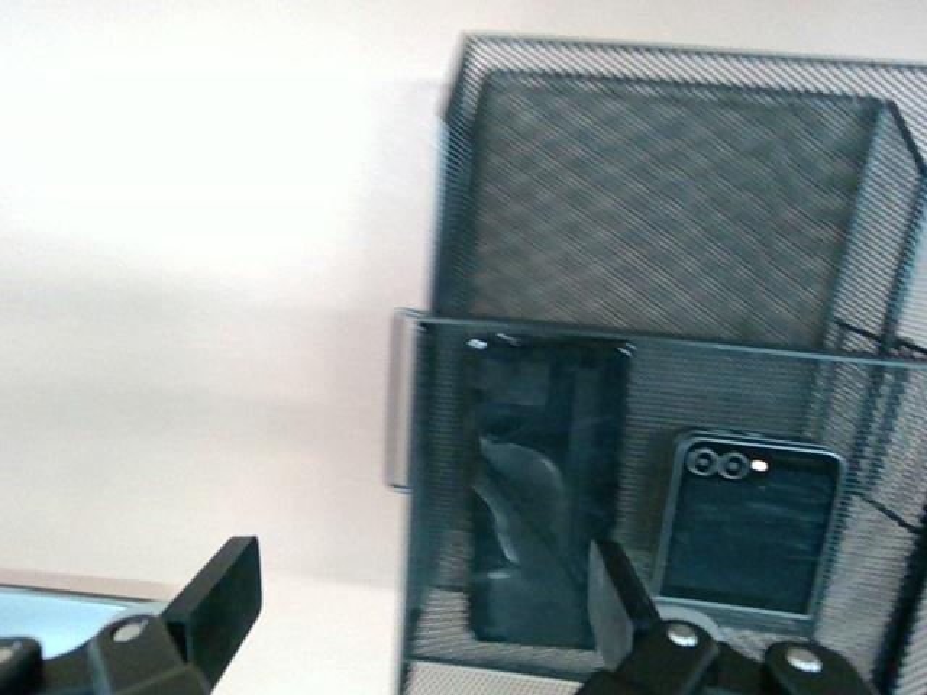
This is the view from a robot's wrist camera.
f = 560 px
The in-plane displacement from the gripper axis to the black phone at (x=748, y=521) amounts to 13.8 cm right and 2.8 cm down.
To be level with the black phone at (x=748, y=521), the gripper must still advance 8.3 cm.
